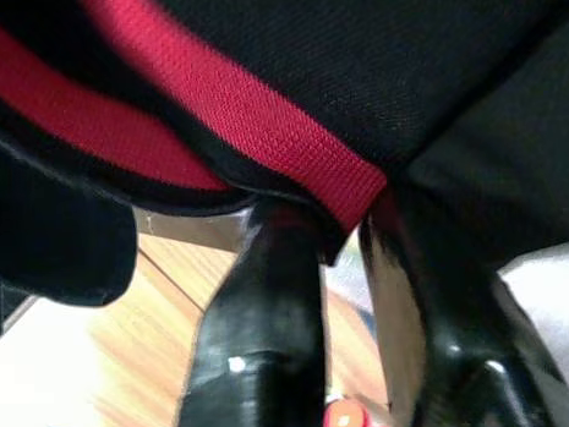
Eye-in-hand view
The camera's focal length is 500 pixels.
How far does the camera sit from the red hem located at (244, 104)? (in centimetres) 7.8 cm
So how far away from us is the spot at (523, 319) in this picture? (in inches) 2.6 in
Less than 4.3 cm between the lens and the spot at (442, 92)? no
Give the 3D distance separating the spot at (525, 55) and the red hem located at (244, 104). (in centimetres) 4.3 cm
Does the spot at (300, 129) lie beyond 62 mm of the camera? yes
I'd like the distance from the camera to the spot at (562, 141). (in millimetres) 79 mm
